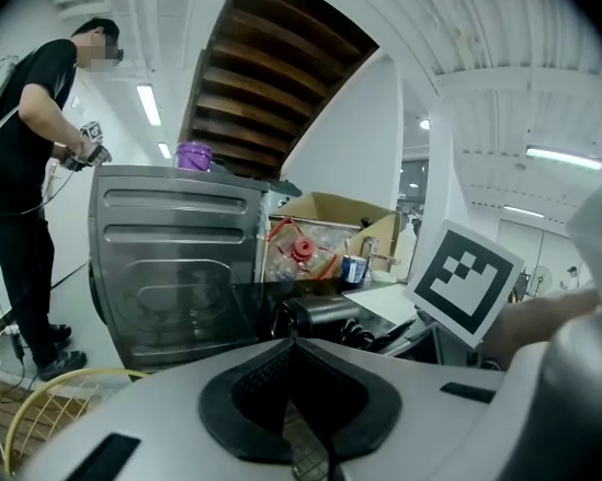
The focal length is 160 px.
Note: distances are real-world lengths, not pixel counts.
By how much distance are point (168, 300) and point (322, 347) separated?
0.530 meters

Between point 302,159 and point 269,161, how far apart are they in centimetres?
53.9

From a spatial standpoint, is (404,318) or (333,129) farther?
(333,129)

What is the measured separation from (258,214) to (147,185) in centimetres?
33.0

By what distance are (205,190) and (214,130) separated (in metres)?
1.752

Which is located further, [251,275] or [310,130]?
[310,130]

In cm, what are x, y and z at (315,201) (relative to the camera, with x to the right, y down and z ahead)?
(9.4, -26.0, 108.1)

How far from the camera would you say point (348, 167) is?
4.783ft

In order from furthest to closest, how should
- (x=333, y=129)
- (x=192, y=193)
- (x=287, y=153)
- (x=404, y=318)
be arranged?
(x=287, y=153) > (x=333, y=129) > (x=192, y=193) > (x=404, y=318)

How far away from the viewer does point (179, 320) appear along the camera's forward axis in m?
0.422

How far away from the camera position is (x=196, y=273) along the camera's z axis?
44.1 centimetres

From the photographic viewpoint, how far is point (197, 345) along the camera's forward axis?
1.526 ft

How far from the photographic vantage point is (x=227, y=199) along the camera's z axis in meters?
0.460

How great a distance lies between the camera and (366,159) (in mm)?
1302

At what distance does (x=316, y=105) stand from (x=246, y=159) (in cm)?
111.3

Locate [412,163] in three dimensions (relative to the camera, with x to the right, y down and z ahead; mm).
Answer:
(2635, -1853, 3387)

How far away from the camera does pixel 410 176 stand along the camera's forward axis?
3429 mm

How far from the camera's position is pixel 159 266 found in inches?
14.73

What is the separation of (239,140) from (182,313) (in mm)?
2072

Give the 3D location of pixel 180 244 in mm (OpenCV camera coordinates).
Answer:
(-338, 7, 402)

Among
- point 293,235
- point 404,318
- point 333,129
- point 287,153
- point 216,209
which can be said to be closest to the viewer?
point 404,318

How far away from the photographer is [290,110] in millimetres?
1589
